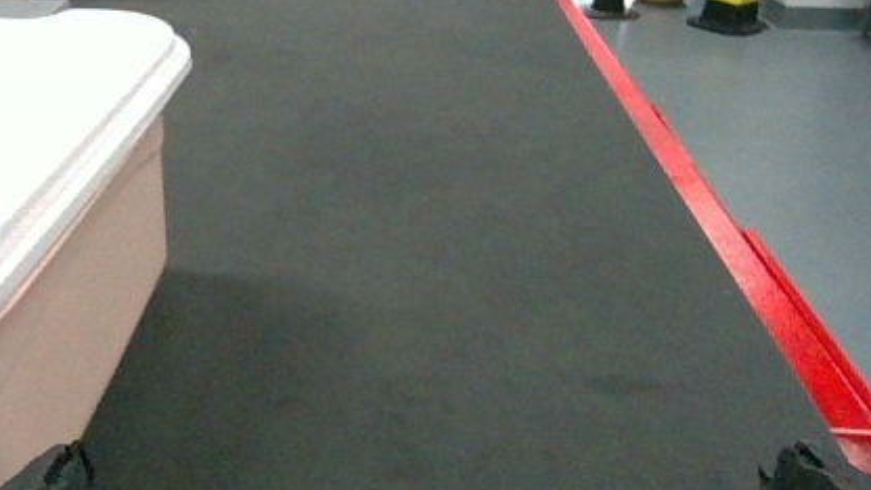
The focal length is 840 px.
Forward distance along the gripper's axis, fingertips to the red edge strip at pixel (x=863, y=426) (cm)? Leave out the unit.
Answer: 27.2
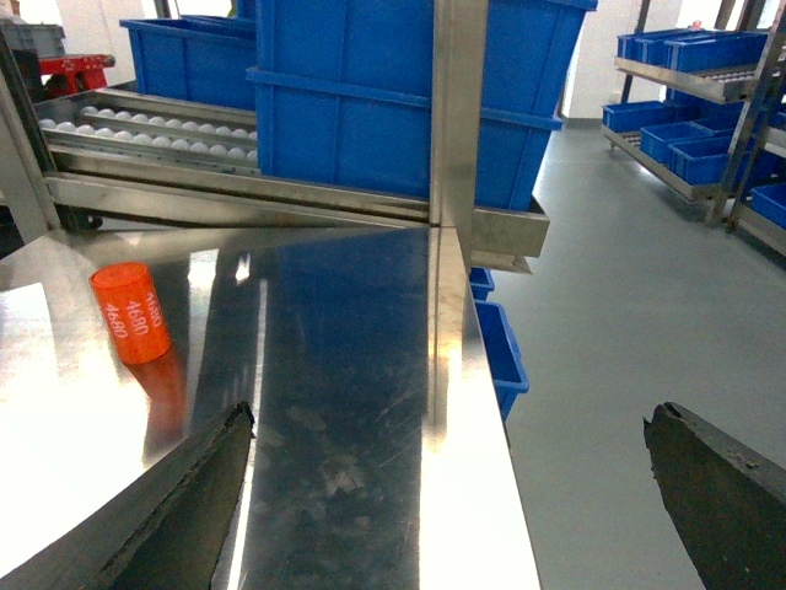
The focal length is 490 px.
Forward distance along the gripper's axis, fingertips to the orange round-capped capacitor at pixel (x=124, y=289) (cm)? Leave out the unit.
Answer: 28.2
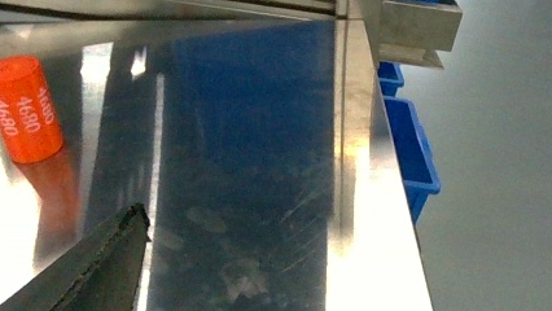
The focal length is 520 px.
Forward distance along the gripper's axis, fingertips to the orange round-capped capacitor at pixel (x=13, y=80) (cm)? Leave out the unit.
Answer: 28.4
